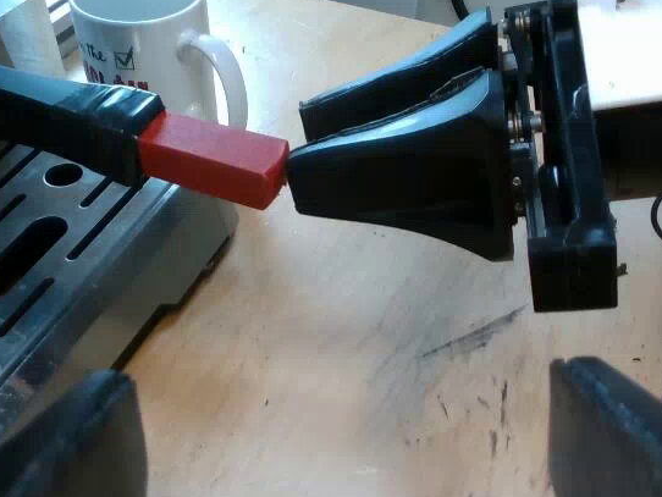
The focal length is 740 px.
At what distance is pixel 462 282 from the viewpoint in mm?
416

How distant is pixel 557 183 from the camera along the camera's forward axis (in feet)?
0.63

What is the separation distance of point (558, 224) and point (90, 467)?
12.2 centimetres

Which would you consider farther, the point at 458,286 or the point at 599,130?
the point at 458,286

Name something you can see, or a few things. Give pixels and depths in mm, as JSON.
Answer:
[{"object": "white mug", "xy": [147, 29], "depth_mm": 426}, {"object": "drip tray", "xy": [37, 249], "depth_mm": 355}, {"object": "wooden table", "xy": [391, 347], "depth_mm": 382}]

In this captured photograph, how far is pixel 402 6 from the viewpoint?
135.1cm

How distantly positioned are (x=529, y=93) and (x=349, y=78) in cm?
35.5

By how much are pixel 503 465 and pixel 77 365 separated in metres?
0.19

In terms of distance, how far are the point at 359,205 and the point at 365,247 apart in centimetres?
20.2

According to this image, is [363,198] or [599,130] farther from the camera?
[363,198]

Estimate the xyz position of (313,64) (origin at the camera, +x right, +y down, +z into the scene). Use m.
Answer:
(-0.014, -0.144, 0.578)

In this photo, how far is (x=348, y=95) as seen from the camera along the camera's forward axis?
0.26 m

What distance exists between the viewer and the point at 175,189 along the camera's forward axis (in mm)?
378

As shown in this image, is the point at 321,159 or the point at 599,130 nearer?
the point at 599,130

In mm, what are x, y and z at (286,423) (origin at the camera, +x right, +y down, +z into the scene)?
(-21, 82, 348)

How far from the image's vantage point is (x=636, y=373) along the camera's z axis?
376mm

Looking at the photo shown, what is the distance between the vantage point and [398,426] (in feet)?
1.14

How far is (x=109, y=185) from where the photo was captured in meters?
0.38
